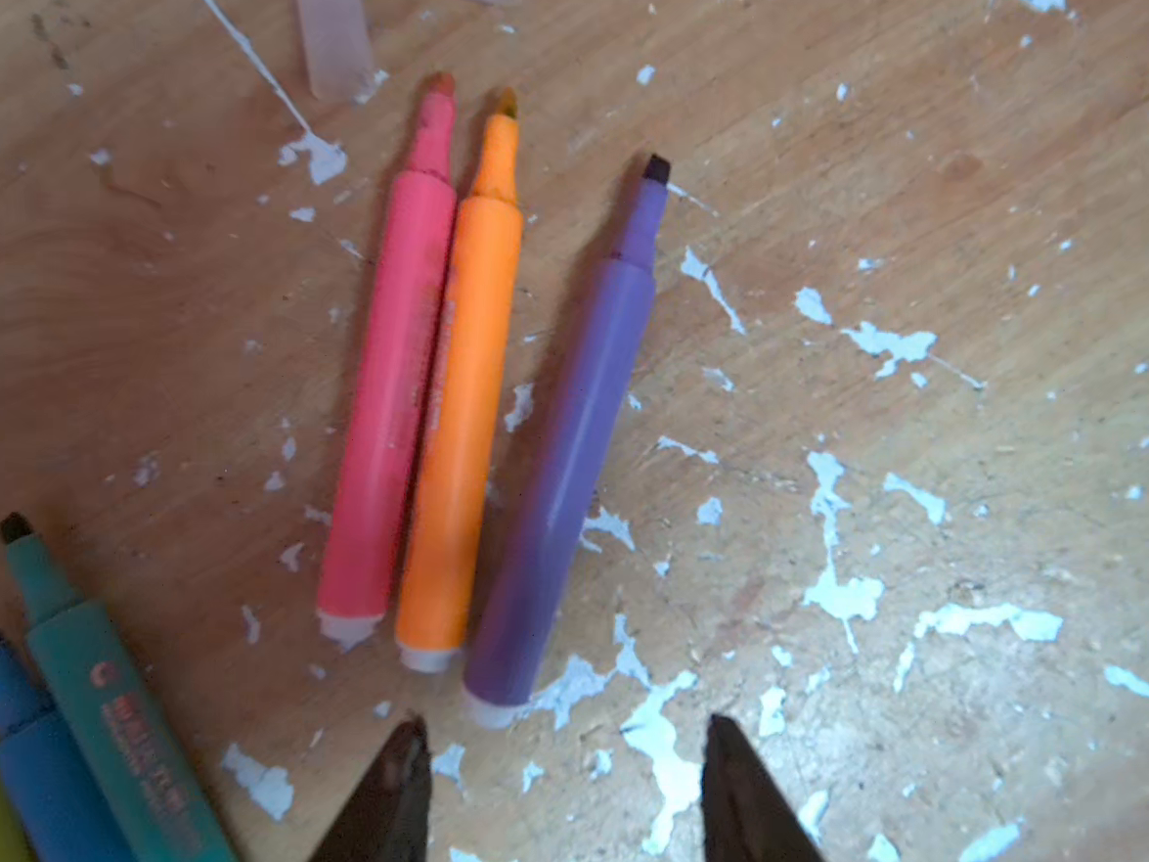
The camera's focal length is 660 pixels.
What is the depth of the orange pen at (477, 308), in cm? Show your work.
True size ≈ 12.4 cm
Edges: (424, 671), (509, 90)
Size in the image = sqrt((509 - 424)^2 + (671 - 90)^2) = 587 px
Depth = focal length * true size / size in the image = 660 * 12.4 / 587 = 13.9 cm
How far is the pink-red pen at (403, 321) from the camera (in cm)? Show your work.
True size ≈ 12.4 cm
Edges: (344, 645), (448, 75)
Size in the image = sqrt((448 - 344)^2 + (645 - 75)^2) = 579 px
Depth = focal length * true size / size in the image = 660 * 12.4 / 579 = 14.1 cm
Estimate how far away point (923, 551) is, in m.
0.15
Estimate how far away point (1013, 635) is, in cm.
14.9
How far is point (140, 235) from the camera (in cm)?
16.7
